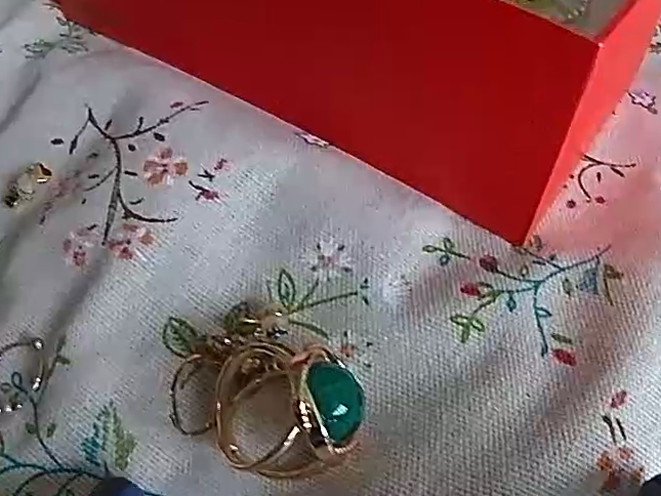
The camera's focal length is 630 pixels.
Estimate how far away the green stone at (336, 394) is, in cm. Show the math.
Actual size ~ 1.4 cm
Edge pixels: (323, 361), (353, 434)
Size in the image = sqrt((353 - 323)**2 + (434 - 361)**2) = 79 px
Depth = focal length * actual size / size in the image = 630 * 1.4 / 79 = 11.2 cm
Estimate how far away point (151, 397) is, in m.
0.119
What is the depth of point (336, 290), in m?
0.133
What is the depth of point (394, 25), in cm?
11.7
